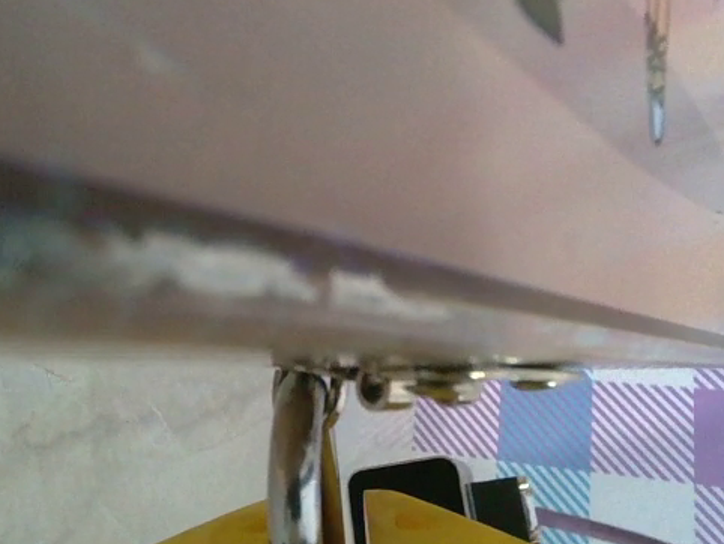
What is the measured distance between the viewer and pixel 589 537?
558 mm

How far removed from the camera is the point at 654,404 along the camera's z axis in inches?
22.59

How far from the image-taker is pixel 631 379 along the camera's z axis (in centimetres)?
58.5

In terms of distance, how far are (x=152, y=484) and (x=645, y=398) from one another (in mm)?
522

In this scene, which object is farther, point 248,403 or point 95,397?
point 248,403

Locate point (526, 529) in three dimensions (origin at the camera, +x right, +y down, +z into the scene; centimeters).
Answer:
(5.7, 8.9, 20.2)

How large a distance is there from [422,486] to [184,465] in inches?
3.32

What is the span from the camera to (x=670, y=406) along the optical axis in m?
0.570

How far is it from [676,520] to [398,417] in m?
0.278

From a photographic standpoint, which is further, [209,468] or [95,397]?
[209,468]

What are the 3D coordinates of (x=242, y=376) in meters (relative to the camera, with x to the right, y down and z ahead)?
(-0.050, 0.044, 0.242)

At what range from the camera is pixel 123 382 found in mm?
172

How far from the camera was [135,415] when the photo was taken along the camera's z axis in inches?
6.98

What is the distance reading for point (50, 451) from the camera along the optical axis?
0.477 feet

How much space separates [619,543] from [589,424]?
0.109m

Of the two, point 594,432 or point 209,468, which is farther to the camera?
point 594,432

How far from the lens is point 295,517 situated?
0.061m

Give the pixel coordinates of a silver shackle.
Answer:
[296,492]
